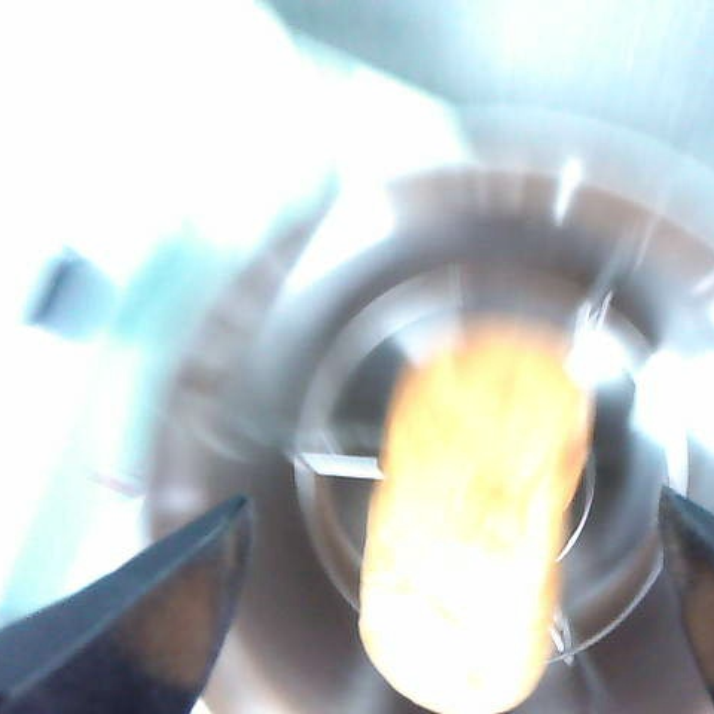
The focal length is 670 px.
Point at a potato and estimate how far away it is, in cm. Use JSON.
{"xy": [488, 430], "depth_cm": 15.2}
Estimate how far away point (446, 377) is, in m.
0.155
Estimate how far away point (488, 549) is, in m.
0.149
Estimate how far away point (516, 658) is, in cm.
15.2
